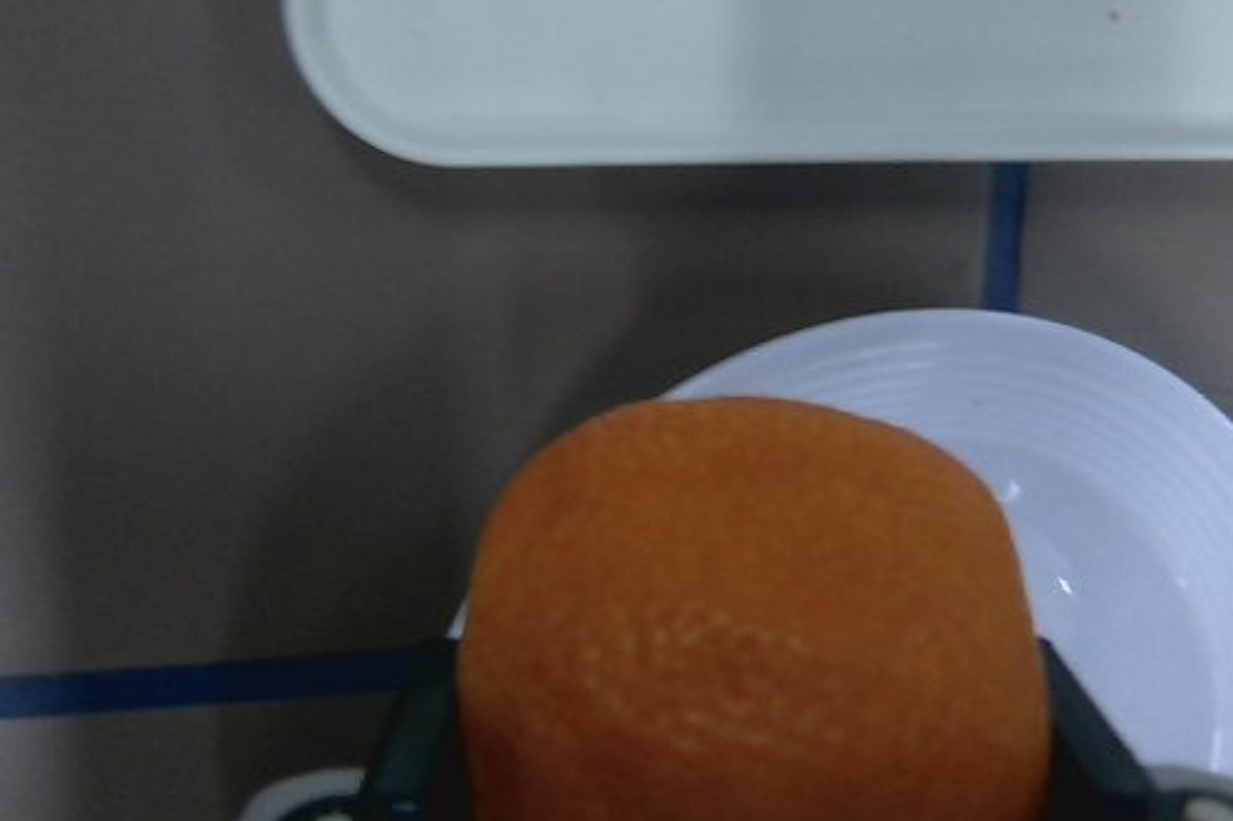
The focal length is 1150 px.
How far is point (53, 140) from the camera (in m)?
0.223
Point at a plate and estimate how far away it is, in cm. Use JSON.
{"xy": [1172, 574], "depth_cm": 25.5}
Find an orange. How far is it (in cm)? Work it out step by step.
Location: (747, 656)
Edge pixels: (467, 634), (1033, 634)
Size in the image = 1033 - 467 = 566 px
True size ≈ 7.0 cm
Depth = focal length · true size / size in the image = 1150 · 7.0 / 566 = 14.2 cm
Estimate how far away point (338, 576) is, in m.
0.245
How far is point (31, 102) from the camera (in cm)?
22.1
